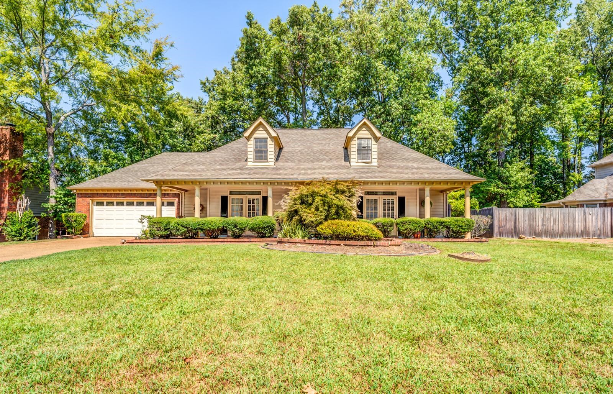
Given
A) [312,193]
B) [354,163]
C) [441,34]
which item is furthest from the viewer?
[441,34]

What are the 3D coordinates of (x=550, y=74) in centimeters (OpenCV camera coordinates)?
(1743, -878, 2047)

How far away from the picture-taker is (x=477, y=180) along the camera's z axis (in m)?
13.6

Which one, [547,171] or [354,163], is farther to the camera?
[547,171]

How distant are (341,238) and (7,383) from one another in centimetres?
869

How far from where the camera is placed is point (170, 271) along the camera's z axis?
6.22 m

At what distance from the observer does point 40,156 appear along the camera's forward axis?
19219 mm

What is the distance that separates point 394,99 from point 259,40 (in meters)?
12.9

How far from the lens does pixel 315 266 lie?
6.72 metres

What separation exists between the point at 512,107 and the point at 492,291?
72.4 ft

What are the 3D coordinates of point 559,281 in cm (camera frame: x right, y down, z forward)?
(476, 160, 538)

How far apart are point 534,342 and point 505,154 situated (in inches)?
978

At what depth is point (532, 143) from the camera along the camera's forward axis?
2631cm

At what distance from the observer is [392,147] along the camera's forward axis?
1775 centimetres

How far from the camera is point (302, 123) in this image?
26859 mm

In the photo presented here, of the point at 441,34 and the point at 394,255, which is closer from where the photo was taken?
the point at 394,255

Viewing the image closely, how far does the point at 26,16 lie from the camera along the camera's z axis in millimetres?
16516

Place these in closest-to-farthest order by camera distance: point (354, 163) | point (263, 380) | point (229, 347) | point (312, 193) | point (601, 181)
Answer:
point (263, 380), point (229, 347), point (312, 193), point (354, 163), point (601, 181)

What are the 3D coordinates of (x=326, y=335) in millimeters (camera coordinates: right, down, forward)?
(222, 1561, 3219)

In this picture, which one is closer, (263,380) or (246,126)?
(263,380)

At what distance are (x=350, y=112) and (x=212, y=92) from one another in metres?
13.5

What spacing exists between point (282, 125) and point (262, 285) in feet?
82.4

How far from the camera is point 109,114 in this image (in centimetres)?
1934
